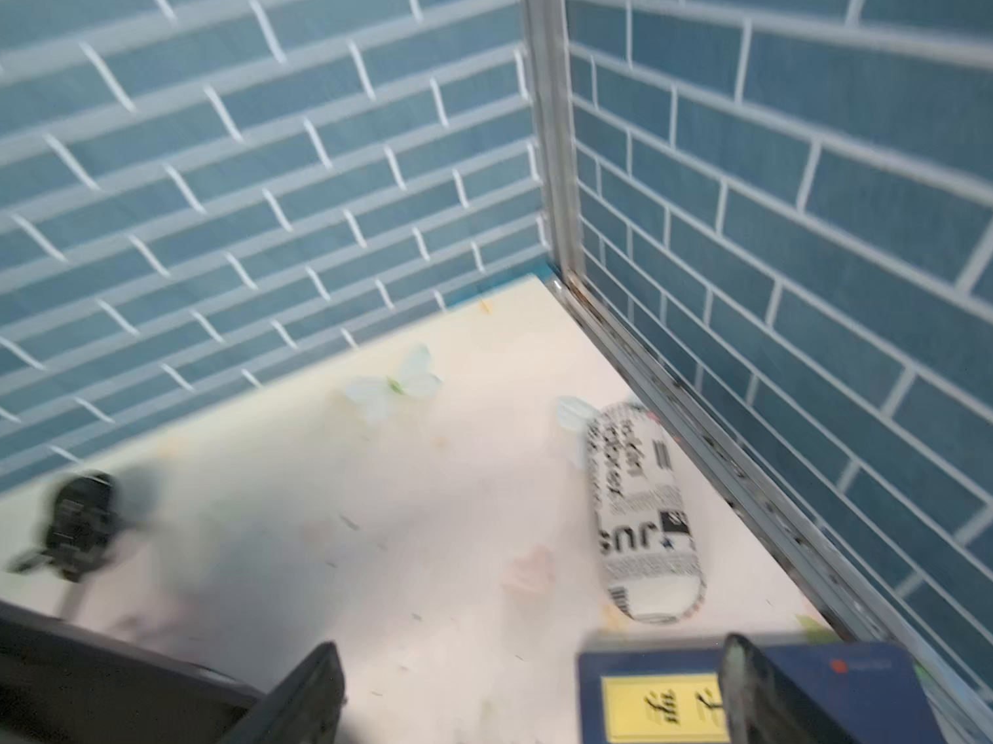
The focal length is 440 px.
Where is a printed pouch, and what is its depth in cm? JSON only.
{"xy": [639, 521], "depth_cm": 31.1}
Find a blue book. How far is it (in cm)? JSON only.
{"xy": [646, 712], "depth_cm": 25.9}
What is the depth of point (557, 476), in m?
0.383
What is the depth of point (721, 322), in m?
0.380
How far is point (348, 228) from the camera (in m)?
0.479
